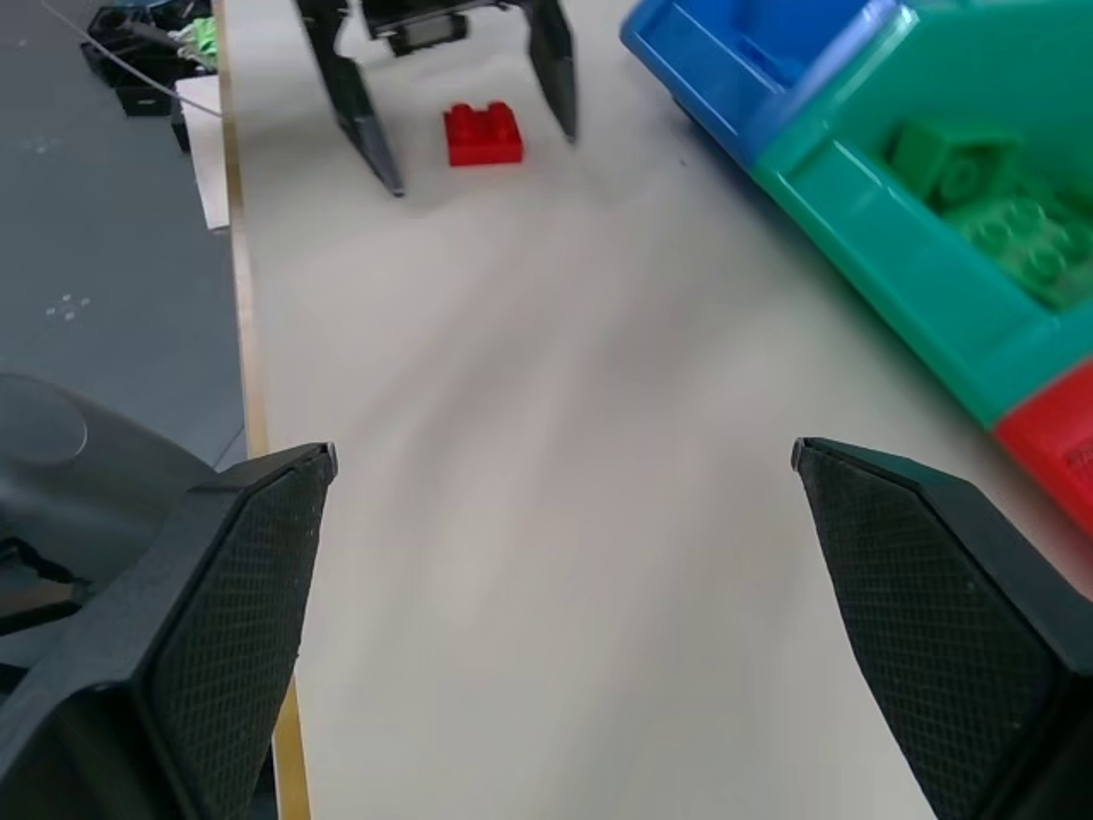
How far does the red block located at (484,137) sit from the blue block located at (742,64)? As the crow flies, the blue block located at (742,64) to the red block located at (484,137) is 10.6 cm.
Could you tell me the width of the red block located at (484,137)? The span of the red block located at (484,137) from edge to edge is 3.1 cm.
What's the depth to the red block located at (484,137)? The distance from the camera to the red block located at (484,137) is 28.7 cm.
